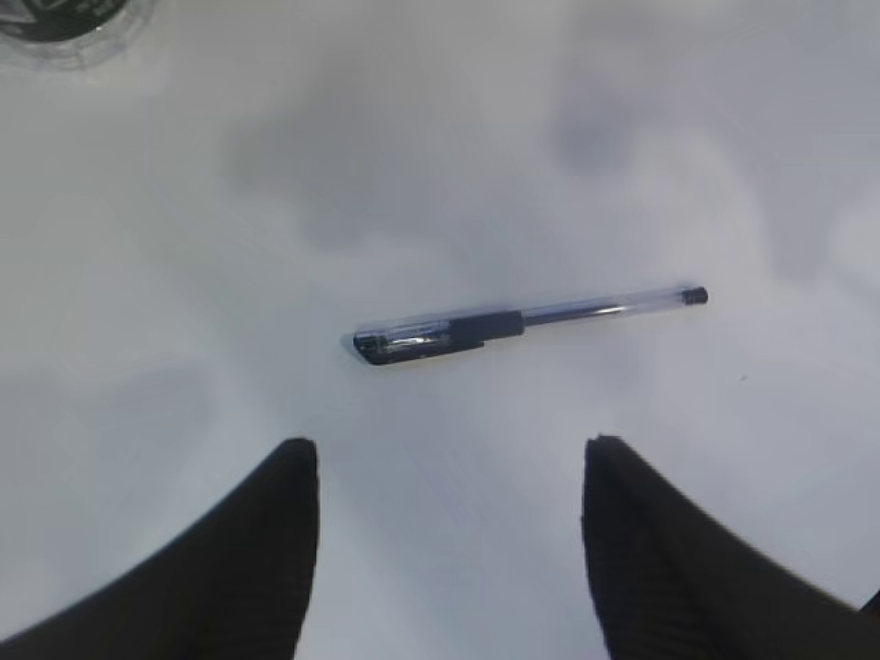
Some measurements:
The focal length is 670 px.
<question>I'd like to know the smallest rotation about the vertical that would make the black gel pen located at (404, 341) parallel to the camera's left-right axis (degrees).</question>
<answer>10 degrees</answer>
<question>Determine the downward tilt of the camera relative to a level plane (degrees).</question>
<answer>79 degrees</answer>
